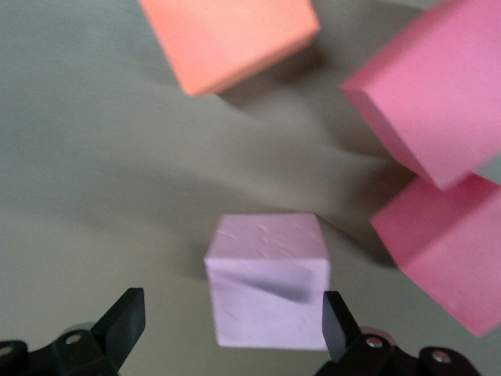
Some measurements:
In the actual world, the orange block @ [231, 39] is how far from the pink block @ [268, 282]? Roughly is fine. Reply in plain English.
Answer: Roughly 12 centimeters.
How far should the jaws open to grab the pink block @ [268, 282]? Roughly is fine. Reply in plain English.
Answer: Something like 6 centimeters.
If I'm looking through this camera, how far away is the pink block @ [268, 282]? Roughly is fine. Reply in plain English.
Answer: 16 centimeters from the camera.
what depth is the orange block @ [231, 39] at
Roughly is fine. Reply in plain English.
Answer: Looks like 13 centimeters.
